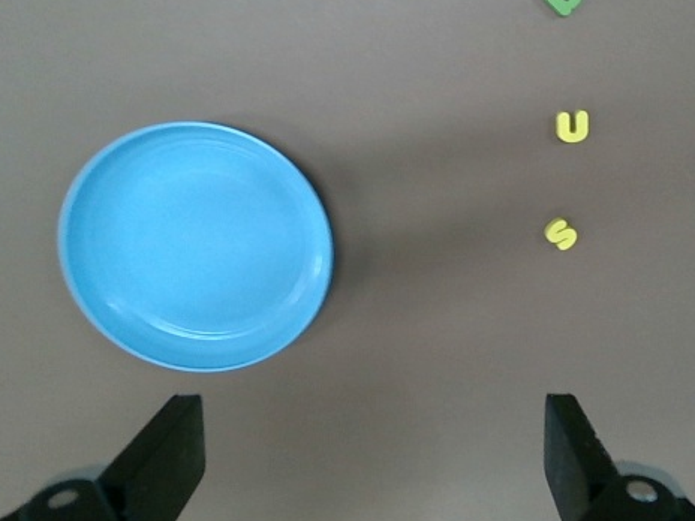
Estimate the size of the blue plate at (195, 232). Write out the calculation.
True size ≈ 19.8 cm
Edge pixels: (59, 247), (331, 247)
Size in pixels = 331 − 59 = 272 px
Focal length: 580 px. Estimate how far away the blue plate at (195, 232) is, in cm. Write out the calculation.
Distance from the camera = focal length × true size / size in pixels = 580 × 19.8 / 272 = 42.2 cm
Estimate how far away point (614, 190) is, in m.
0.47
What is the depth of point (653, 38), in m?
0.44
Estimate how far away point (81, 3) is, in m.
0.41
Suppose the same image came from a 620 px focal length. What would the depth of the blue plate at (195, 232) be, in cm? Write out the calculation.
Distance from the camera = focal length × true size / size in pixels = 620 × 19.8 / 272 = 45.1 cm
